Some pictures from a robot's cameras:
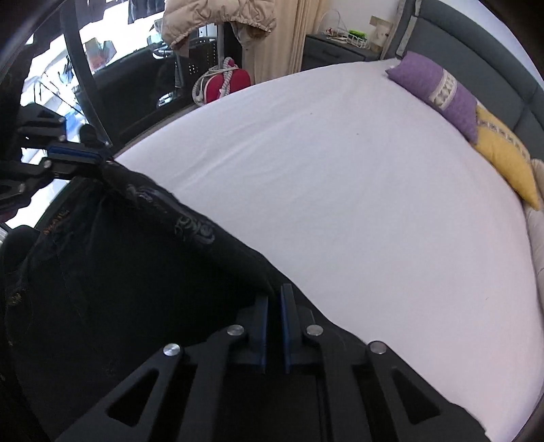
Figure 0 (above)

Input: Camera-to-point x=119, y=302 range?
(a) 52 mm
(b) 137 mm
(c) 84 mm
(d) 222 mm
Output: b
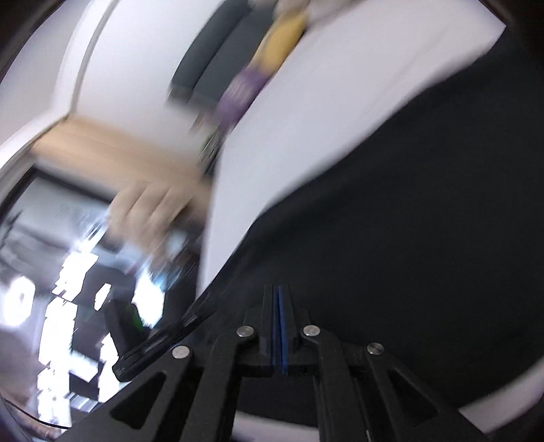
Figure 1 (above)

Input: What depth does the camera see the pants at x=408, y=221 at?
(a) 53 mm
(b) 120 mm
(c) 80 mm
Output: b
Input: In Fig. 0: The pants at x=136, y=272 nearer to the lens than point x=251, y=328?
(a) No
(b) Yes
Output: a
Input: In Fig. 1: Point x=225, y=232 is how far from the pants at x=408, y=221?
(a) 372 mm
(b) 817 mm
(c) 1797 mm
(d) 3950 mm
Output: a
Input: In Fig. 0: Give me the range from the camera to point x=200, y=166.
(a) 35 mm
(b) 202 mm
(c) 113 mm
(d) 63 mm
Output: b
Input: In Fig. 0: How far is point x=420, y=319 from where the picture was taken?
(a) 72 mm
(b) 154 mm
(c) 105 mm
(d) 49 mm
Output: b
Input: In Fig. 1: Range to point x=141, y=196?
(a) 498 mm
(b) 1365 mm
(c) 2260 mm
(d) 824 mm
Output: b
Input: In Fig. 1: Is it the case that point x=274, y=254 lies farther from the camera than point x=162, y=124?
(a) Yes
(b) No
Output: b
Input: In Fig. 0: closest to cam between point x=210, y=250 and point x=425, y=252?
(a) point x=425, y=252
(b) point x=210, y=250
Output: b
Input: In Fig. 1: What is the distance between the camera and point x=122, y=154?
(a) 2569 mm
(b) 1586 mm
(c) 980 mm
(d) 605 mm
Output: b
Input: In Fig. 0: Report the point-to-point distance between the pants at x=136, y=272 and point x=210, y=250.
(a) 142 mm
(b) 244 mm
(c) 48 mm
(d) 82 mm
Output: d
